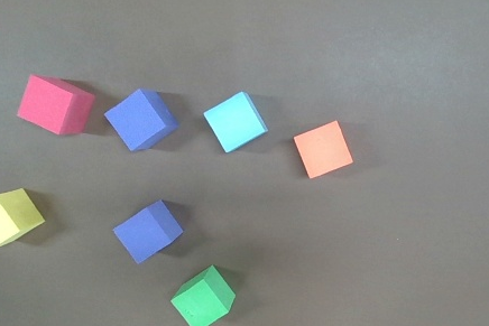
Drawing a vertical divider line midway between the purple block at 151,229 and the light blue block at 236,122, which side of it is the light blue block at 236,122 on, right or left?
1. left
2. right
=> 2
If you slide a card upward over the picture from the bottom, which of the yellow block at 7,215 or the green cube at 203,299 disappears sooner?
1. the yellow block
2. the green cube
=> 2
In a top-to-bottom list of what's in the photo, would the red block at 56,105 be placed ahead of the yellow block at 7,215?
1. no
2. yes
=> 2
Suppose the camera were aimed squarely at the yellow block at 7,215. Which way, right or left, should it pan to center the green cube at 203,299?
1. right
2. left
=> 1
